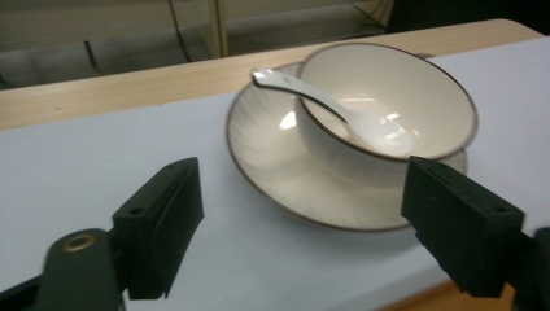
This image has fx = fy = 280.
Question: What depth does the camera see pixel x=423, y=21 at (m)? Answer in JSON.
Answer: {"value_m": 1.189}

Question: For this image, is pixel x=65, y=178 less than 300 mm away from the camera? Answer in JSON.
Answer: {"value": true}

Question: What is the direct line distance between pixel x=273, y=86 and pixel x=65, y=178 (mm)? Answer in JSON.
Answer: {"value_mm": 173}

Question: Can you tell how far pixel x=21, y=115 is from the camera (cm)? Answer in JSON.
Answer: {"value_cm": 28.3}

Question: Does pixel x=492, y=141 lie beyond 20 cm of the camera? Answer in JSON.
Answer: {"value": true}

